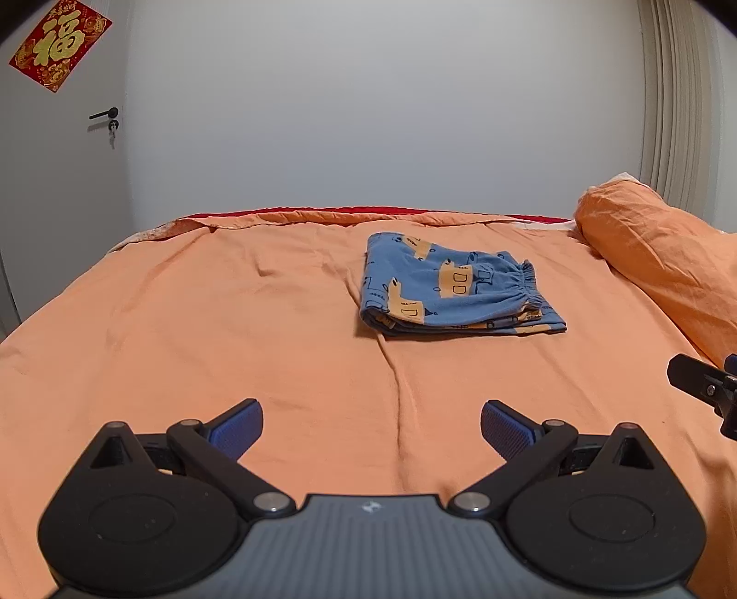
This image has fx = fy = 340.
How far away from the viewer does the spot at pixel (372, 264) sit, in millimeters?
385 millimeters
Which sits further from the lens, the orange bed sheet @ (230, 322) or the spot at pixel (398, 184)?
The spot at pixel (398, 184)
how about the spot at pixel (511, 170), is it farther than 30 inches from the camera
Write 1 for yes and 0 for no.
1
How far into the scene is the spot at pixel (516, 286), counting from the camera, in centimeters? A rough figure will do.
38 centimeters
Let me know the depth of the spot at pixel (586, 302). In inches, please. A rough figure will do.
16 inches
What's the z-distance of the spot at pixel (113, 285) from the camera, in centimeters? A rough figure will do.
39 centimeters
